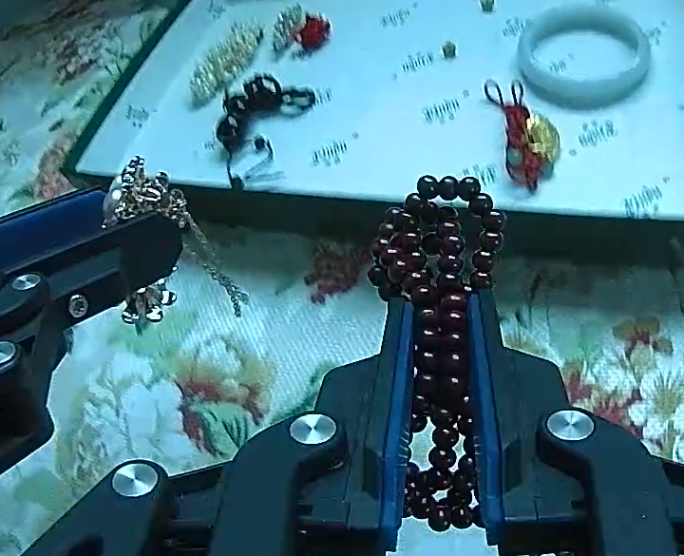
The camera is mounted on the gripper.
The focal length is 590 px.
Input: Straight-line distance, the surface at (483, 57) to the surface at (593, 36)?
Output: about 6.2 cm
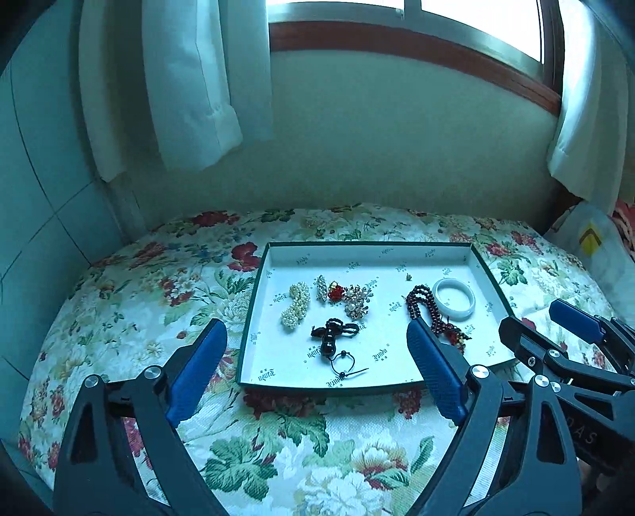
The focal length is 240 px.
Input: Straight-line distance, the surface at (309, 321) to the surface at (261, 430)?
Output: about 14.2 cm
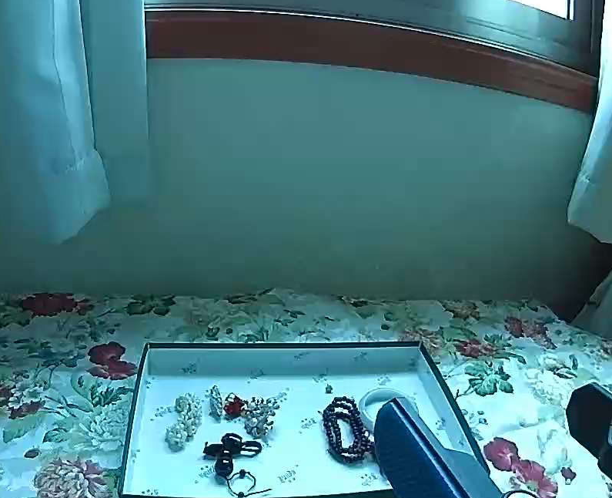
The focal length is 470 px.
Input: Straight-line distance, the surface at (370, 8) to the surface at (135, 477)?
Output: about 76.8 cm
